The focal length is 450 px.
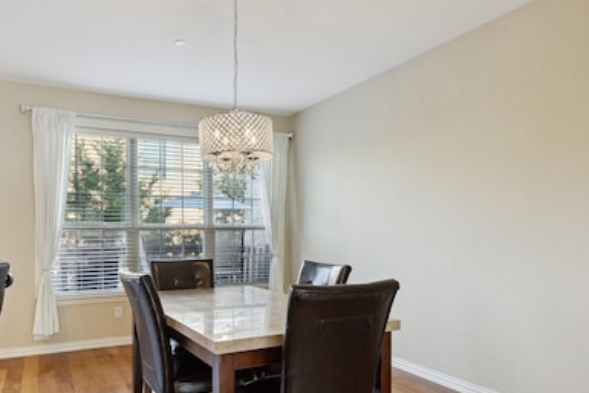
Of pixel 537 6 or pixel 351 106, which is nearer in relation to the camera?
pixel 537 6

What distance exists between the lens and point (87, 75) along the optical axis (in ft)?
13.4

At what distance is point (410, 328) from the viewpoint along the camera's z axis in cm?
385

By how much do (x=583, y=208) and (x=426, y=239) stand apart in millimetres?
1201

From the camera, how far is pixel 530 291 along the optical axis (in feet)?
9.89

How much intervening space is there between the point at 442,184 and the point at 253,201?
2434 mm

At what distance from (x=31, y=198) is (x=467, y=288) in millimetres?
3942

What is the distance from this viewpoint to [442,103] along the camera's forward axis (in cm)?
372

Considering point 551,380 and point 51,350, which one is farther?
point 51,350

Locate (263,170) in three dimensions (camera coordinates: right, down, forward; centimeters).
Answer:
(-38, -29, 535)

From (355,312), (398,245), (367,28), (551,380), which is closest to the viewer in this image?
(355,312)

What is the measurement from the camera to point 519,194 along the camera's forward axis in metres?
3.14

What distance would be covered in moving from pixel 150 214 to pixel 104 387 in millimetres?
2018

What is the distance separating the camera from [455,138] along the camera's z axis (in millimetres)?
3602

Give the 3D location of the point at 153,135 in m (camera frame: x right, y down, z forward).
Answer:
(-1.54, -0.65, 4.84)

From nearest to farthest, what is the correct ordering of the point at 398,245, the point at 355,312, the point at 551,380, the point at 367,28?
1. the point at 355,312
2. the point at 551,380
3. the point at 367,28
4. the point at 398,245

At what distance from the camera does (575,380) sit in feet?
8.98

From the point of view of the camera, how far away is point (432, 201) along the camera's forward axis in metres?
3.76

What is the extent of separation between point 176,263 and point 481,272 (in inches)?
89.1

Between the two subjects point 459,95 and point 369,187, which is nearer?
point 459,95

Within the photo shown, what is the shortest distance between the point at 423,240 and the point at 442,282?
38 centimetres

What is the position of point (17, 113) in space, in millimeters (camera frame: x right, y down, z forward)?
(-2650, -782, 4162)

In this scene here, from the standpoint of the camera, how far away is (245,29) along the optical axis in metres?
3.32
